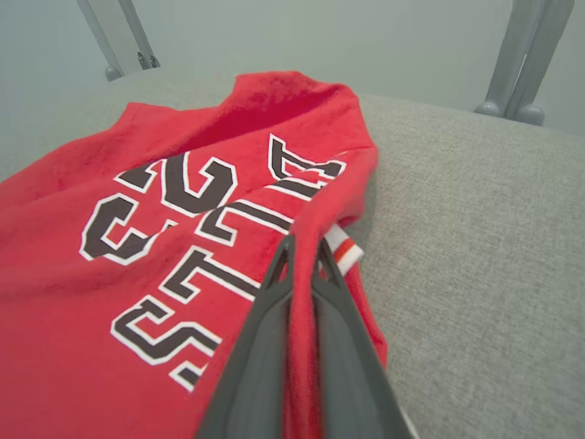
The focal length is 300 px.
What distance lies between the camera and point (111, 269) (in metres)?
0.152

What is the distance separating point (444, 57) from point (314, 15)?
0.846 feet

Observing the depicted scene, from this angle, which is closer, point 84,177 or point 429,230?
point 429,230

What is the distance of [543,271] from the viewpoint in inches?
5.42

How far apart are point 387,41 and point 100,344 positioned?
0.608 m

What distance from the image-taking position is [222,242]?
15.2cm

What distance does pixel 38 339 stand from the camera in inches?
5.32

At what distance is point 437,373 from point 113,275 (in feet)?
0.507

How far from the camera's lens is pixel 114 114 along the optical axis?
0.335m

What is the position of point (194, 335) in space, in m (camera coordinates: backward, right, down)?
(-0.125, -0.041, 0.048)

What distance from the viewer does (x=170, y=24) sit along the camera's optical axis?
0.805 meters

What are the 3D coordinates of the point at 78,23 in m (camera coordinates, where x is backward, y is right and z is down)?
(-0.780, -0.581, -0.532)

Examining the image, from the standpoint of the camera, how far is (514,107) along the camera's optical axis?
501 millimetres

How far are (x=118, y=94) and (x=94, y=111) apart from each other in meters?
0.047

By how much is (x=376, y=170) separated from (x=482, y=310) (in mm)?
107

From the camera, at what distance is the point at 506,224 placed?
15.9 cm

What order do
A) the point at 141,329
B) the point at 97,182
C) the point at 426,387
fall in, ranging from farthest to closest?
the point at 97,182
the point at 141,329
the point at 426,387

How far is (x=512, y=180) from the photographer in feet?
0.604

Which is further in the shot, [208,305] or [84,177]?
[84,177]

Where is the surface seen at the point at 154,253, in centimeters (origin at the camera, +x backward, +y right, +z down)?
(-15.4, -7.1, 1.7)

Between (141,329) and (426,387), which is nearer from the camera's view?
(426,387)

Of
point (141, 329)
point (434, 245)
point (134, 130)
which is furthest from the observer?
point (134, 130)
